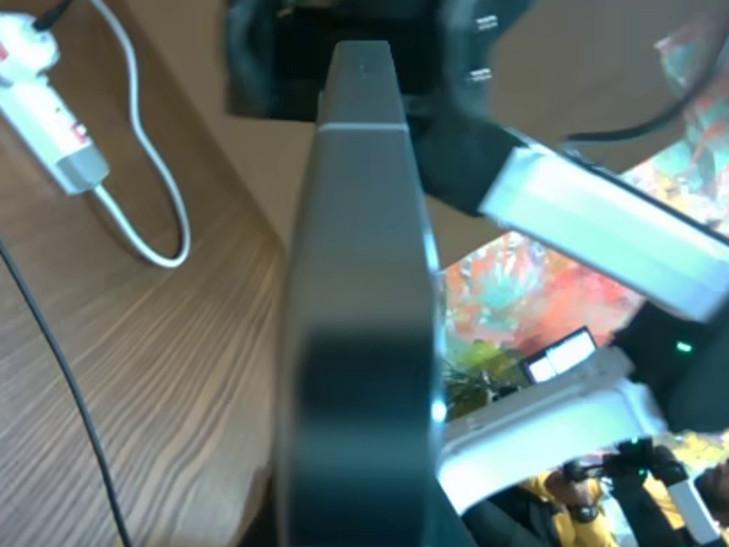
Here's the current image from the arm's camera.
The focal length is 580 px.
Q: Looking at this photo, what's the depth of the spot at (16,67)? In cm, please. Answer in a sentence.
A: The spot at (16,67) appears at a camera distance of 45.9 cm.
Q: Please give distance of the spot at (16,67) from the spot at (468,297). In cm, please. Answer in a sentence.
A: The Euclidean distance from the spot at (16,67) to the spot at (468,297) measures 227.7 cm.
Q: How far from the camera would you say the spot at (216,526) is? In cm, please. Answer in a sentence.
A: The spot at (216,526) sits 47.9 cm from the camera.
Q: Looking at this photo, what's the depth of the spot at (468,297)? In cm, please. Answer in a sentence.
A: Looking through the camera, the spot at (468,297) is about 259.0 cm away.
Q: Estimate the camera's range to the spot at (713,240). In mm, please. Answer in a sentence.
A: The spot at (713,240) sits 370 mm from the camera.
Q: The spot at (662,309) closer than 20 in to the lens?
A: Yes.
